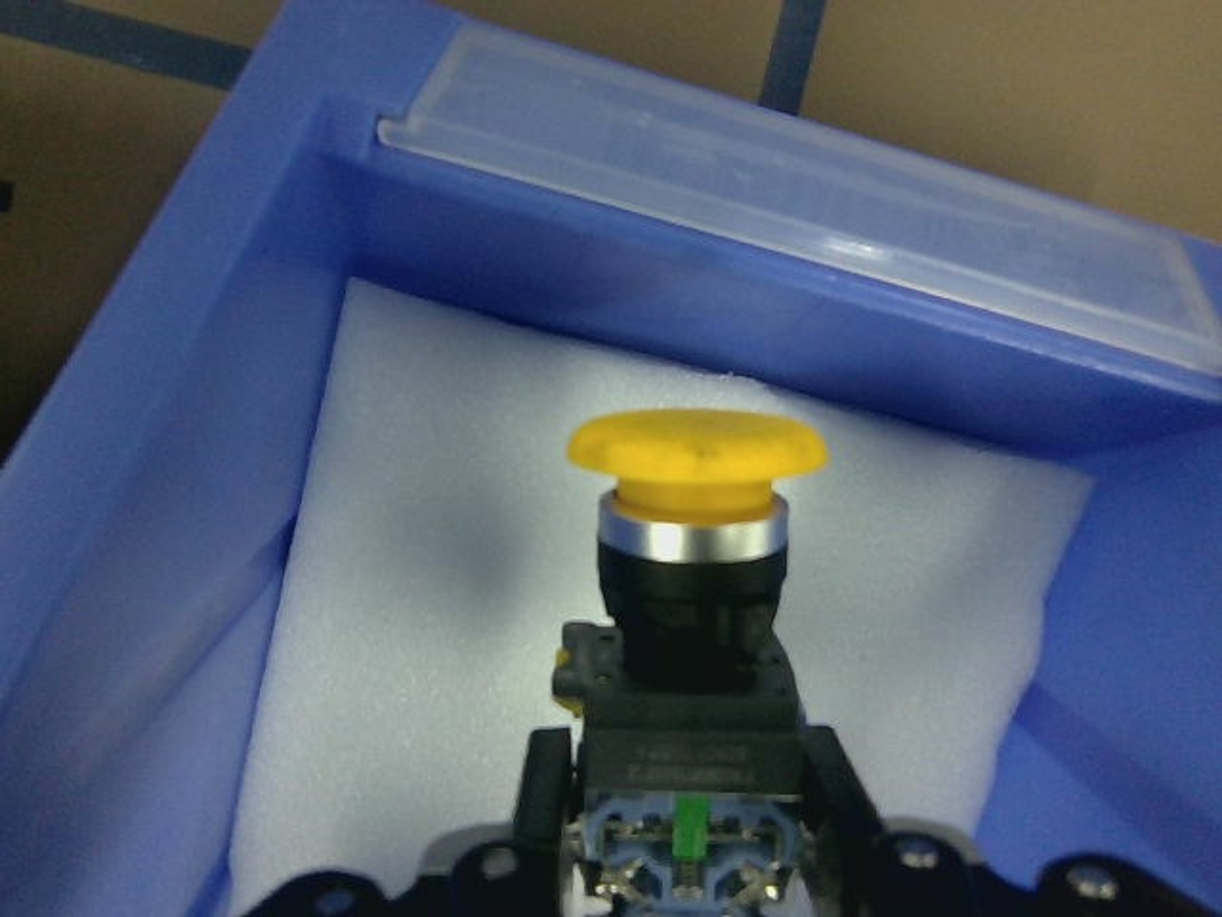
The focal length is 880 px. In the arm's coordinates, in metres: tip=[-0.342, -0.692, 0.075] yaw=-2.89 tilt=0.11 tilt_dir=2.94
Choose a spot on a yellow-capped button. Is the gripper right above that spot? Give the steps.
Yellow-capped button: pixel (707, 467)
Spot straight below the gripper: (682, 784)
Offset right in the image ≈ 0.001 m
Offset up in the image ≈ 0.061 m
Image right, in the arm's axes = (cos(yaw), sin(yaw)) = (cos(-2.89), sin(-2.89)) = (-0.969, -0.249)
Image up, in the arm's axes = (-sin(yaw), cos(yaw)) = (0.249, -0.969)
Move = offset right * image right + offset up * image up = 0.001 * (-0.969, -0.249) + 0.061 * (0.249, -0.969) = (0.014, -0.059) m
Goal = tip + move = (-0.342, -0.692) + (0.014, -0.059) = (-0.328, -0.751) m
Length of the move = sqrt(0.014^2 + (-0.059)^2) = 0.061 m
Lined up (within 0.02 m)? 0.061 >= 0.02, so no
